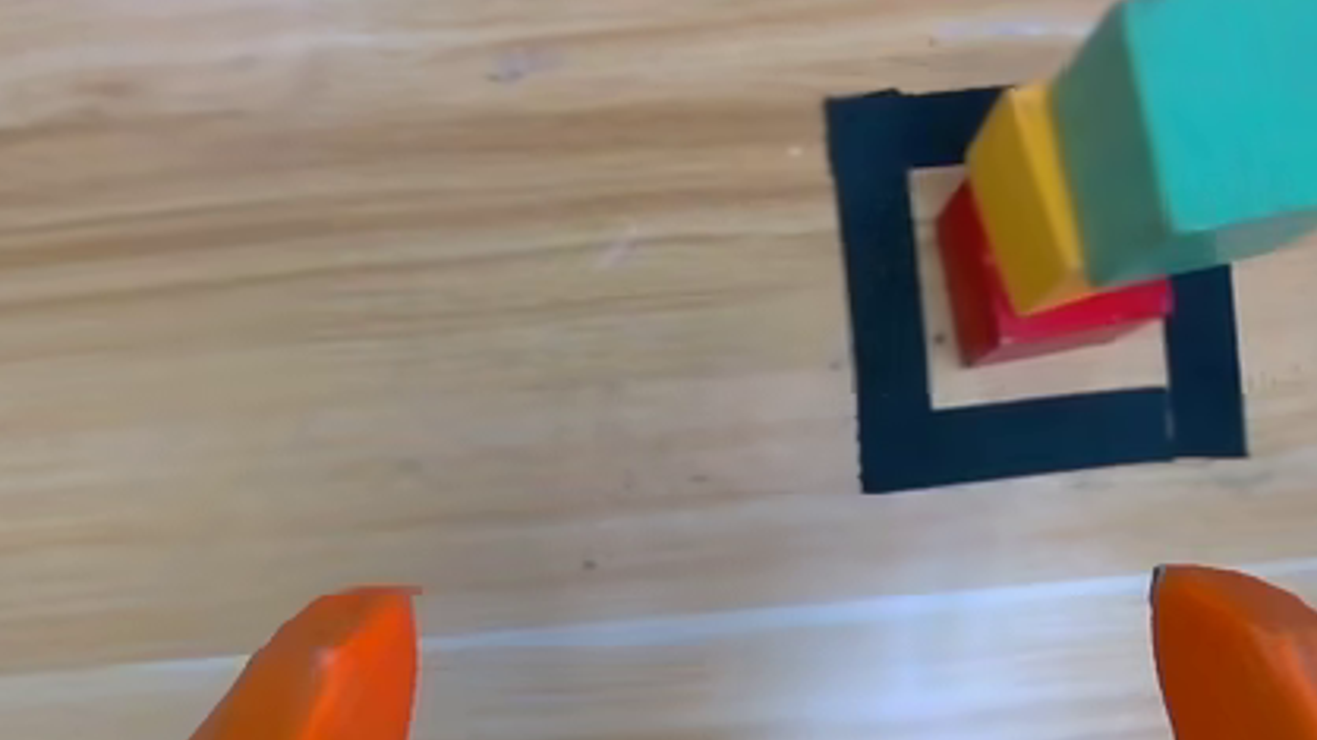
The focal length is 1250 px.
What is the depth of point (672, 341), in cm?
31.8
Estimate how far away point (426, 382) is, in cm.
31.6
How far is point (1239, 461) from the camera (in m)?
0.321
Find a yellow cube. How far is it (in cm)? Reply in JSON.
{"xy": [1016, 159], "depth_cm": 24.7}
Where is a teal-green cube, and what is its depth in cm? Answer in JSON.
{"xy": [1220, 111], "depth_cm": 20.1}
